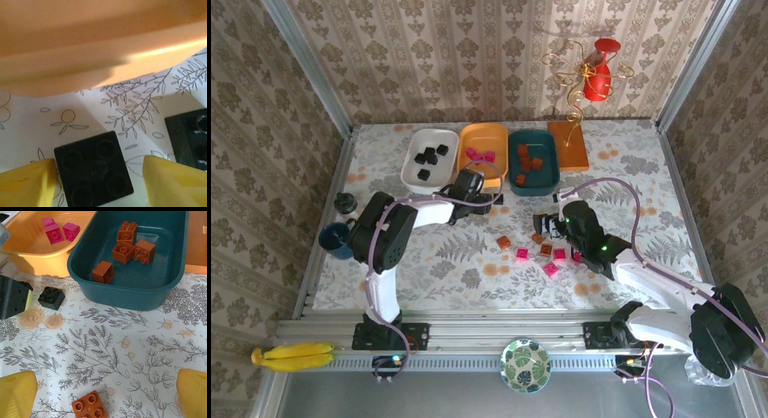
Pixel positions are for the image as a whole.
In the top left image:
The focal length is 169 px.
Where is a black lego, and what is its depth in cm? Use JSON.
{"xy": [93, 170], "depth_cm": 8.0}
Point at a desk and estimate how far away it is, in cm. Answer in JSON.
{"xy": [17, 129], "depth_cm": 9.9}
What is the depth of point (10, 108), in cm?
10.1
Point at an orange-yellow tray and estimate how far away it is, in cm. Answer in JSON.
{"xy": [86, 47], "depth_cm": 4.1}
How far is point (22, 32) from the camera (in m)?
0.107
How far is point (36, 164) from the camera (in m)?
0.083
